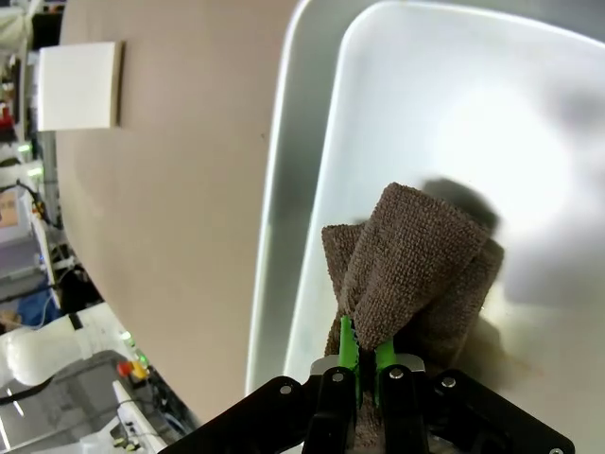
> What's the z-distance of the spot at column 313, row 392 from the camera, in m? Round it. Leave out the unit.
0.10
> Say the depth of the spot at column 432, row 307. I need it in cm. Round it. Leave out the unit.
13
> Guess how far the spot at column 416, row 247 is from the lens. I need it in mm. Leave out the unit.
115
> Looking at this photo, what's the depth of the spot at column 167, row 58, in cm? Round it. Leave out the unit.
26
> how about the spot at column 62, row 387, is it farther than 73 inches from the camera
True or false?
true
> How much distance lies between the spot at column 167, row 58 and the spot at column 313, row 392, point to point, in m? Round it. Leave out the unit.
0.29
